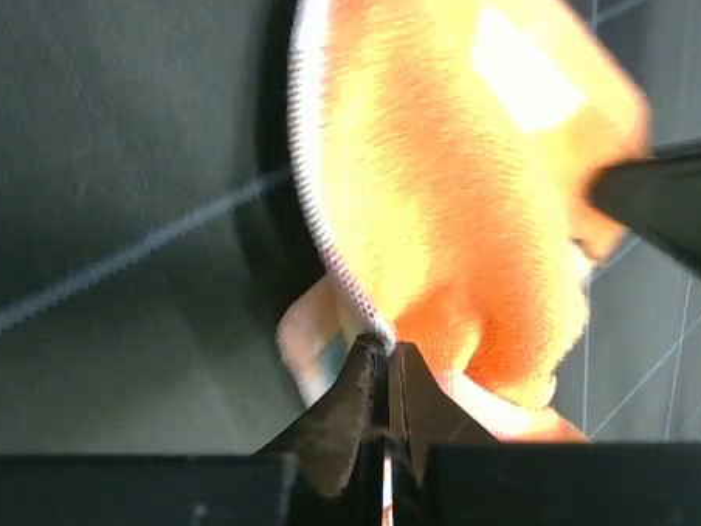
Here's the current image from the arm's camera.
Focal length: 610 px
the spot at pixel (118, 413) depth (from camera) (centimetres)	13
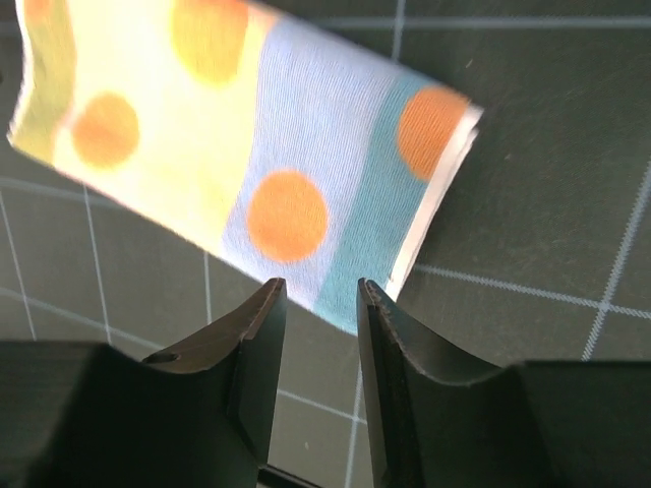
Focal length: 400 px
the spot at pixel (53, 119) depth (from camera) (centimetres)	24
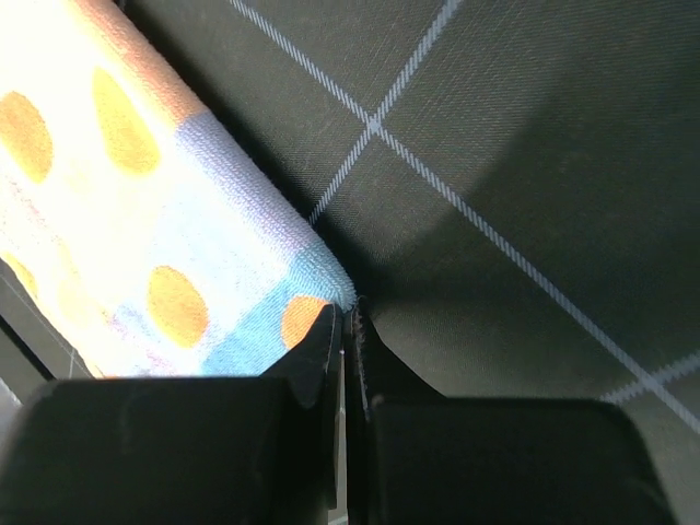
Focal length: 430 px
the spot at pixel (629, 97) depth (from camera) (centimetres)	9
